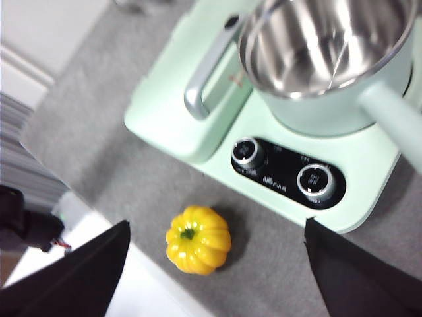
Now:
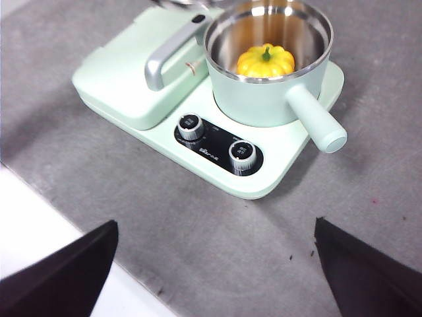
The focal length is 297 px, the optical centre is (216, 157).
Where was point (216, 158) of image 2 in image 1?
[284, 188]
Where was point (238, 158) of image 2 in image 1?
[310, 190]
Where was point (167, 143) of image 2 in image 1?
[227, 176]
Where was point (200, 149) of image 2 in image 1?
[264, 178]
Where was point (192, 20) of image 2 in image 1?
[225, 26]
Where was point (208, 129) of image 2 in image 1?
[269, 151]
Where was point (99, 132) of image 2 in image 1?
[164, 163]
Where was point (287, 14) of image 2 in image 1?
out of view
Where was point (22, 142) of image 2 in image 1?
[103, 184]
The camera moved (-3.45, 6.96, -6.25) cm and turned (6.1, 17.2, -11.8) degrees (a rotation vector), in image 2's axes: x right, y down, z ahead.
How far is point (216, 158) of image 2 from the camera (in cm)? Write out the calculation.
Match in image 1: (284, 188)
Lens distortion: small
Corrected for the turn = (284, 188) rotated by (-6.1, -17.2, 11.8) degrees = (184, 224)
Parallax in y = 224 - 158 = 66 px
Pixels from centre = 224 - 157 = 67 px
Depth = (focal length * move down - pixels from centre * move ahead) / parallax = (297 * 6.96 - 67 * (-6.25)) / 66 = (2067.12 - (-418.75)) / 66 = 2485.87 / 66 = 37.7 cm
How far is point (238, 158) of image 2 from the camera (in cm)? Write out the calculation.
Match in image 1: (310, 190)
Lens distortion: small
Corrected for the turn = (310, 190) rotated by (-6.1, -17.2, 11.8) degrees = (208, 230)
Parallax in y = 230 - 158 = 72 px
Pixels from centre = 230 - 157 = 73 px
Depth = (focal length * move down - pixels from centre * move ahead) / parallax = (297 * 6.96 - 73 * (-6.25)) / 72 = (2067.12 - (-456.25)) / 72 = 2523.37 / 72 = 35.0 cm
